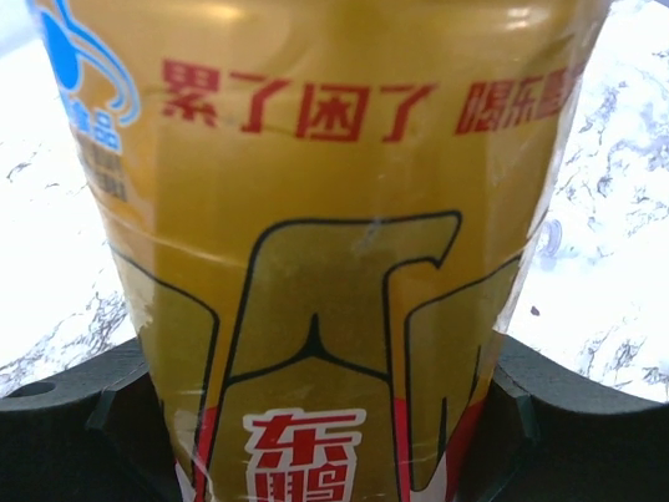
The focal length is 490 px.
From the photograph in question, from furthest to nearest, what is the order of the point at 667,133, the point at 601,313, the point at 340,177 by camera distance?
1. the point at 667,133
2. the point at 601,313
3. the point at 340,177

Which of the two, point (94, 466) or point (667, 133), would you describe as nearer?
point (94, 466)

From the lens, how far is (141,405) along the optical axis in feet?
0.277

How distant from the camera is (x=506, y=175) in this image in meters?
0.060

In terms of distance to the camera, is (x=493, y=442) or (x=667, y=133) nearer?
(x=493, y=442)

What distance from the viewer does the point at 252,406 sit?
6.9cm

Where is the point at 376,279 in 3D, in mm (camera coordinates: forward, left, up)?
(61, -5, -4)

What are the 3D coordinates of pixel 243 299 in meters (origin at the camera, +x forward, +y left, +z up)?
(0.061, 0.011, -0.006)

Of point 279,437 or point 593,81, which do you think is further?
point 593,81

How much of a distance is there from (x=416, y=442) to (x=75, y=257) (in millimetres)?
425

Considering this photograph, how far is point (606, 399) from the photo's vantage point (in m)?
0.067

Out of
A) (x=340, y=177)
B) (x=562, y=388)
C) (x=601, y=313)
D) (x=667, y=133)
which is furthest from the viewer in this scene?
(x=667, y=133)

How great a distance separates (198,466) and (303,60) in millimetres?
64

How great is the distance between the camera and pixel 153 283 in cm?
6.3

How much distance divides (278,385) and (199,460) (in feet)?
0.073

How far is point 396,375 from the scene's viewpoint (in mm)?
69

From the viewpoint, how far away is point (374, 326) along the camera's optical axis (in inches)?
2.52

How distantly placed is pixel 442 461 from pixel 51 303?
16.30 inches

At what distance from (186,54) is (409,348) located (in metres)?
0.045

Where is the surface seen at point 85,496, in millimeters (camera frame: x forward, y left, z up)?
(70, 35, -34)

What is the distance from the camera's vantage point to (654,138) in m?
0.491

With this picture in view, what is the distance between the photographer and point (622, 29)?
55.9cm
